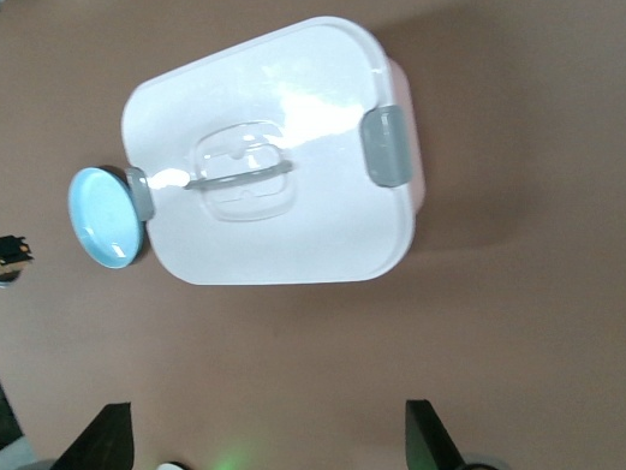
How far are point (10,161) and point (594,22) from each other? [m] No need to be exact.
1.03 m.
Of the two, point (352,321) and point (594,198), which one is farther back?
Point (352,321).
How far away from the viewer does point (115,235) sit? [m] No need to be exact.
0.83 m.
